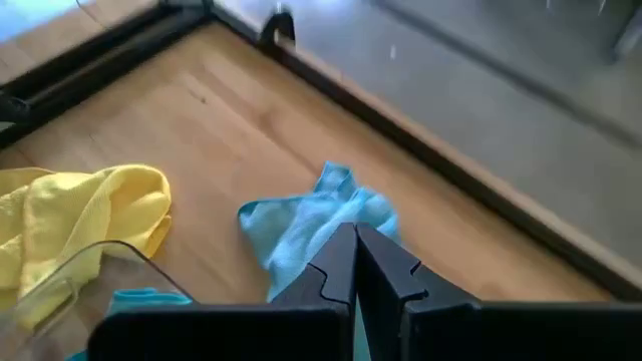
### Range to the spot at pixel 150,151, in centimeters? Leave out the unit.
39.6

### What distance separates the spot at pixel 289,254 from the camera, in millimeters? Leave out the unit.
299

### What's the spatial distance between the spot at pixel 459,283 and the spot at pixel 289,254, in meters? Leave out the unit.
0.178

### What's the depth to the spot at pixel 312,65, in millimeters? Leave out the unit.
450

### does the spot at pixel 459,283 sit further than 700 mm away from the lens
no

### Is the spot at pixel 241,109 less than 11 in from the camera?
no

